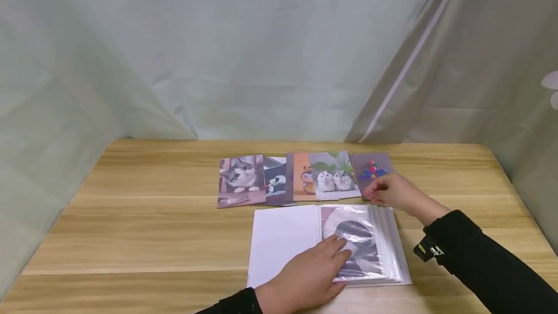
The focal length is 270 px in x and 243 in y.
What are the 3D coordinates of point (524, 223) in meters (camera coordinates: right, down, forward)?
(0.537, 0.162, 0.518)

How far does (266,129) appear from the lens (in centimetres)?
71.0

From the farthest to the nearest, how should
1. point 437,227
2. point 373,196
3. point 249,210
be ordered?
point 249,210 > point 373,196 > point 437,227

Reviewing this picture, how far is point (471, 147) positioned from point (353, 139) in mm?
334

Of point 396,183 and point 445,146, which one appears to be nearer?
point 396,183

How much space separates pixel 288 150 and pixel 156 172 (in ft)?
1.02

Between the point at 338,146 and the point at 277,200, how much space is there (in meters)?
0.24

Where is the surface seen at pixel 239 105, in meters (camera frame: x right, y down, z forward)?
(-0.089, -0.132, 0.656)

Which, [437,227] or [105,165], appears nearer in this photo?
[437,227]

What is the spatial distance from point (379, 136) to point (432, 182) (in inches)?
7.31

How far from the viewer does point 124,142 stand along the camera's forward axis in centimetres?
76.6

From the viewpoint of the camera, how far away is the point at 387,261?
47.0 centimetres

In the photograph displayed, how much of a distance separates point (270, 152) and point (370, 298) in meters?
0.42

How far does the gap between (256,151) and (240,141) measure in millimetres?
64

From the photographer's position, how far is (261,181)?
2.109ft

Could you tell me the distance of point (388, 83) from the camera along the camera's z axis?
0.55m

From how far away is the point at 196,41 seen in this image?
529mm

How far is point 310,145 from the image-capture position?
0.71m

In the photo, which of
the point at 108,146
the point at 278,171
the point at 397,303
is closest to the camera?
the point at 397,303

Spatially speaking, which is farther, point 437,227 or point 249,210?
point 249,210

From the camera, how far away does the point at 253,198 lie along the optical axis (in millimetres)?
607

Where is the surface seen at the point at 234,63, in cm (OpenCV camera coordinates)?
(-8.6, -20.2, 56.3)

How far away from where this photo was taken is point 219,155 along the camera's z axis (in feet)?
2.31
